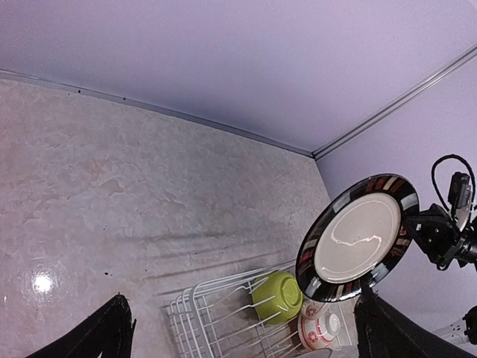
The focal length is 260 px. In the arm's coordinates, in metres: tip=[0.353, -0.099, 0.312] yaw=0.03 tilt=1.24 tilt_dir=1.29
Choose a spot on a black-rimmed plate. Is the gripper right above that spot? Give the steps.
Black-rimmed plate: at (356, 242)
Going straight down, the gripper lands at: (93, 327)
Offset right in the picture ≈ 0.280 m
Offset up in the picture ≈ 0.125 m
Picture right, in the arm's axes = (cos(yaw), sin(yaw)) = (cos(0.03), sin(0.03)) = (1.000, 0.030)
Picture up, in the arm's axes = (-sin(yaw), cos(yaw)) = (-0.030, 1.000)
Move = offset right · picture right + offset up · picture up = 0.280 · (1.000, 0.030) + 0.125 · (-0.030, 1.000) = (0.276, 0.133) m
Target = tip + move = (0.353, -0.099) + (0.276, 0.133) = (0.629, 0.034) m
Length of the move = √(0.276² + 0.133²) = 0.306 m
Lined up (within 0.02 m)? 0.306 ≥ 0.02, so no
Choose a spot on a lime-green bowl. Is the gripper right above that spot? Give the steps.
Lime-green bowl: at (280, 285)
Going straight down, the gripper lands at: (93, 327)
Offset right in the picture ≈ 0.294 m
Offset up in the picture ≈ 0.106 m
Picture right, in the arm's axes = (cos(yaw), sin(yaw)) = (cos(0.03), sin(0.03)) = (1.000, 0.030)
Picture up, in the arm's axes = (-sin(yaw), cos(yaw)) = (-0.030, 1.000)
Move = offset right · picture right + offset up · picture up = 0.294 · (1.000, 0.030) + 0.106 · (-0.030, 1.000) = (0.291, 0.115) m
Target = tip + move = (0.353, -0.099) + (0.291, 0.115) = (0.644, 0.016) m
Length of the move = √(0.291² + 0.115²) = 0.313 m
Lined up (within 0.02 m)? 0.313 ≥ 0.02, so no
